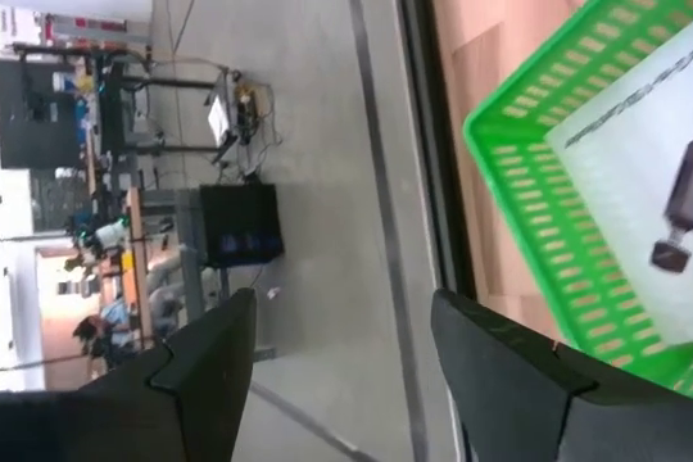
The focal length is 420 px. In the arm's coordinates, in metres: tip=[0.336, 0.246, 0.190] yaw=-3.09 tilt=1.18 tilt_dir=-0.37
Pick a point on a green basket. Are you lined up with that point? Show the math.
Green basket: at (616, 30)
Going straight down, the gripper lands at: (674, 286)
Error right in the picture ≈ -0.004 m
Error up in the picture ≈ 0.107 m
Picture right, in the arm's axes = (cos(yaw), sin(yaw)) = (cos(-3.09), sin(-3.09)) = (-0.999, -0.052)
Picture up, in the arm's axes = (-sin(yaw), cos(yaw)) = (0.052, -0.999)
Move = error right * picture right + error up * picture up = -0.004 * (-0.999, -0.052) + 0.107 * (0.052, -0.999) = (0.010, -0.107) m
New position = tip + move = (0.336, 0.246) + (0.010, -0.107) = (0.346, 0.139) m
Distance to move = sqrt(0.010^2 + (-0.107)^2) = 0.107 m
Lined up (within 0.02 m)? 0.107 >= 0.02, so no
